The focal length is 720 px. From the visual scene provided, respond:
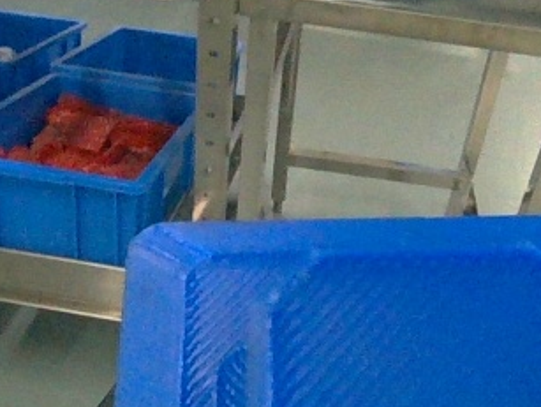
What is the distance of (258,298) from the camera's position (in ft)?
0.221

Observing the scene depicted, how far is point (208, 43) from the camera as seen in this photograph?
3.362 feet

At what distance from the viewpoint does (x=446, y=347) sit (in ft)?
0.211

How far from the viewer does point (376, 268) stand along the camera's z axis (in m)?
0.067

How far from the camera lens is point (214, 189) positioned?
1166 millimetres

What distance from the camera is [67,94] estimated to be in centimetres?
149.9

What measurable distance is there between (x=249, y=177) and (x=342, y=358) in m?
1.121

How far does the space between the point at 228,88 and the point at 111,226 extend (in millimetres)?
276

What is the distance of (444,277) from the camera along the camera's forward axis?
67 mm

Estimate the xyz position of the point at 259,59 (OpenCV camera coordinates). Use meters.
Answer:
(-0.016, -0.215, 1.069)

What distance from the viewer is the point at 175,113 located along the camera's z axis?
58.93 inches

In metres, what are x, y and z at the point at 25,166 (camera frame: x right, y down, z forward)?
(-0.368, -0.055, 1.078)

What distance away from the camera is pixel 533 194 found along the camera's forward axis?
3.682ft

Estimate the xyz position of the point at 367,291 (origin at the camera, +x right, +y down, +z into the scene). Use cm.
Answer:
(0.9, 0.8, 6.6)
